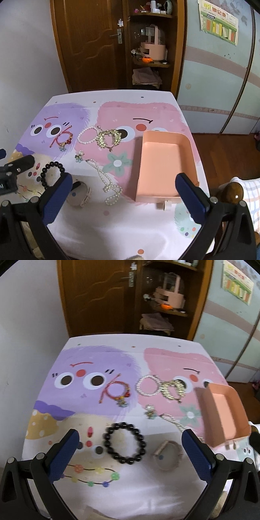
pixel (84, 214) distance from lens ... 0.20m
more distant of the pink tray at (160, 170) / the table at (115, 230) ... the pink tray
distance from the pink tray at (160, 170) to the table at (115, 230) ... 0.18m
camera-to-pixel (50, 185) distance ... 0.25m
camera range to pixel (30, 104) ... 0.84m
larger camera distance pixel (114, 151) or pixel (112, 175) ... pixel (114, 151)
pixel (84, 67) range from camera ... 1.35m
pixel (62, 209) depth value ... 0.20m
